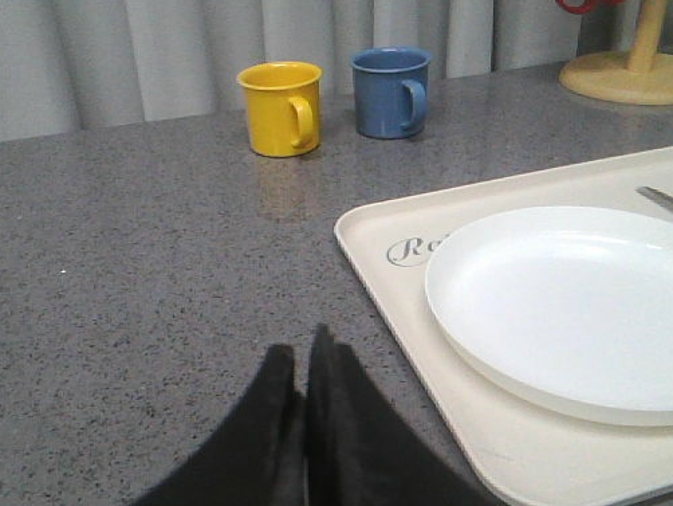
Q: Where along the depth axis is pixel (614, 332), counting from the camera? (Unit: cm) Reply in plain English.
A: It's about 36.4 cm away.
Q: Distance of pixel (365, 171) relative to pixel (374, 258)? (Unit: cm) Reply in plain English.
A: They're about 14.7 cm apart.
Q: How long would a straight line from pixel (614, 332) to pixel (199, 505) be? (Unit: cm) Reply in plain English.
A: 33.9 cm or so.
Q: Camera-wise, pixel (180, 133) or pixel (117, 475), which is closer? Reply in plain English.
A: Pixel (117, 475) is nearer the lens.
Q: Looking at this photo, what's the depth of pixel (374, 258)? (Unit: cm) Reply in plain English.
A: The camera is 44.2 cm from pixel (374, 258).
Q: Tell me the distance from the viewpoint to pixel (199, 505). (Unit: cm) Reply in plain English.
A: About 6.8 cm.
